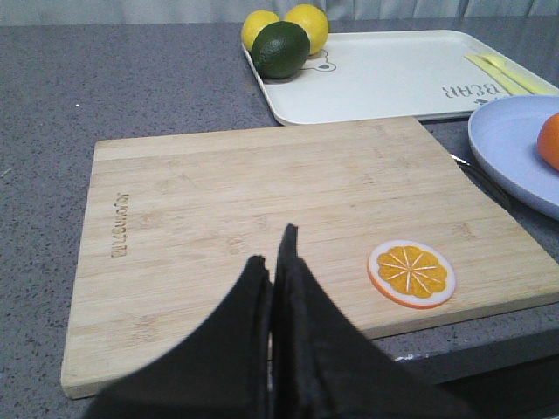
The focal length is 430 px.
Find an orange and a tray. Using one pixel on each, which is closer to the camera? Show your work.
Orange: at (408, 271), depth ≈ 29.3 cm
Tray: at (406, 73), depth ≈ 59.9 cm
Depths: 29.3 < 59.9
Answer: orange
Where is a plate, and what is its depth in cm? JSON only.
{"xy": [503, 128], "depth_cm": 47.7}
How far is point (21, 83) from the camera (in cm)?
52.3
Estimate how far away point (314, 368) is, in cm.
7.0
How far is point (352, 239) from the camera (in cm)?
31.9
